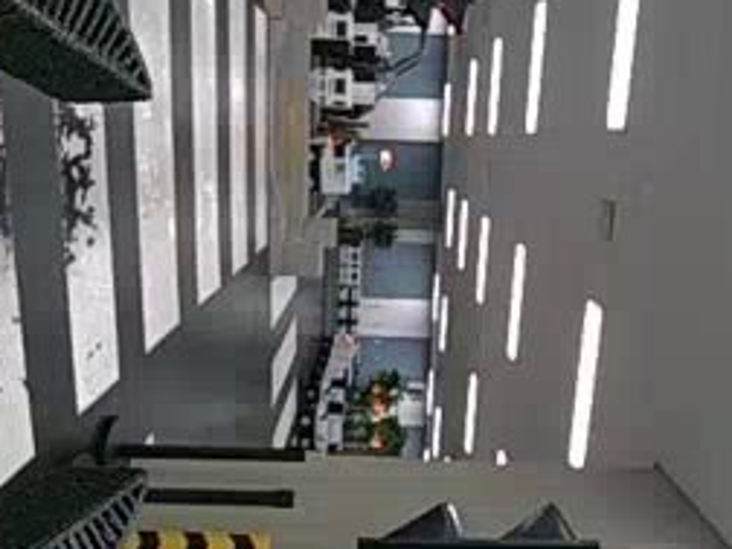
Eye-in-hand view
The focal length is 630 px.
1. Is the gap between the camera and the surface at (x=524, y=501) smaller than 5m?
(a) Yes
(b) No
a
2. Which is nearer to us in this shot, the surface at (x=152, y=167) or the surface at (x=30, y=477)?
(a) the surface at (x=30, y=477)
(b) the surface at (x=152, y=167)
a
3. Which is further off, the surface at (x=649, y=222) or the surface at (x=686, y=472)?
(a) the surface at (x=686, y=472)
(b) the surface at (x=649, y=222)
b
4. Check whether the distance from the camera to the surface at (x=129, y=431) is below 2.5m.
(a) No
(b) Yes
a
